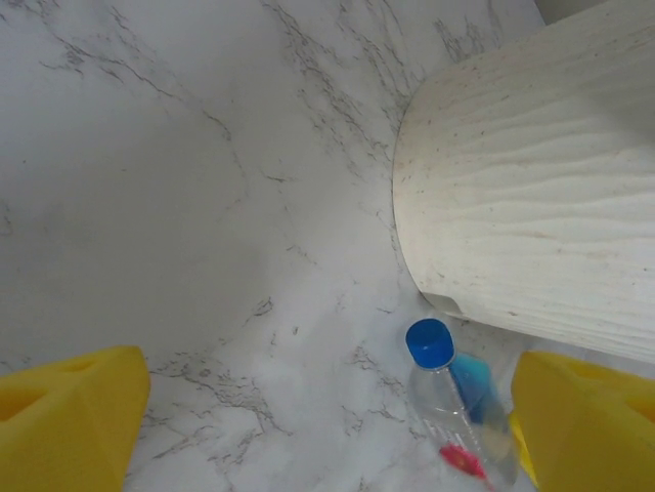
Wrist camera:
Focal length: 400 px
The blue cap at [428, 338] and the blue-capped bottle at [453, 395] sit about 3.9 cm from each other.
Width-wise, the blue cap comes in at 2.9 cm.
